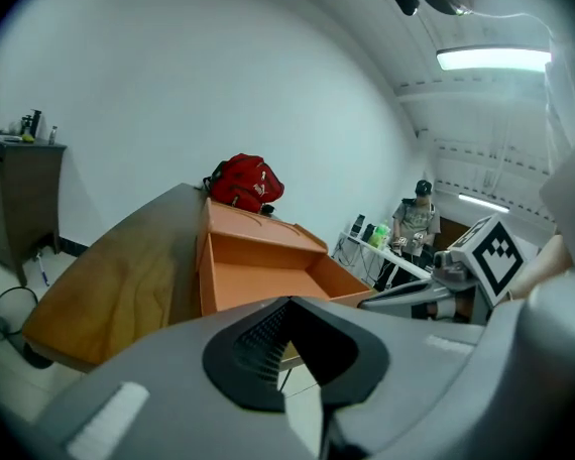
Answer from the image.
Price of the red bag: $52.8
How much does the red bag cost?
The red bag costs $52.8.
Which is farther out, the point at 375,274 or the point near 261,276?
point at 375,274
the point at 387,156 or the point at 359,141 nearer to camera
point at 359,141
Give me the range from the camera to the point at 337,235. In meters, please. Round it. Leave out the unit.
1.6
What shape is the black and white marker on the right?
The marker is square.
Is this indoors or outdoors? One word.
Indoors
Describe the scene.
A tilted, wide-angle view shows a room with pale walls and bright ceiling lights. An open orange box sits by a brown wooden table, with a red bag behind it. A person in a dark cap stands in the background near a white table with several items on it.
